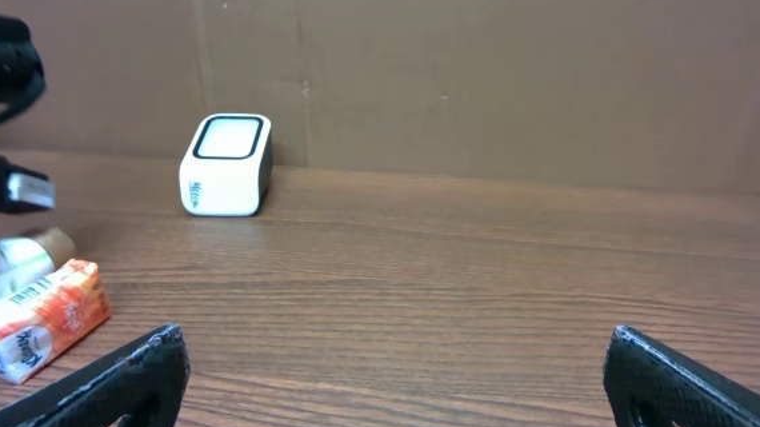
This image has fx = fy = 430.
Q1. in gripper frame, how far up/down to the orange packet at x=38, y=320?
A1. down 13.1 cm

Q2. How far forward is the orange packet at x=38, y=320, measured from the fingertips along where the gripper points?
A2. about 15.5 cm

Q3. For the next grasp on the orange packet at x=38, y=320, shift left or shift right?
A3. left

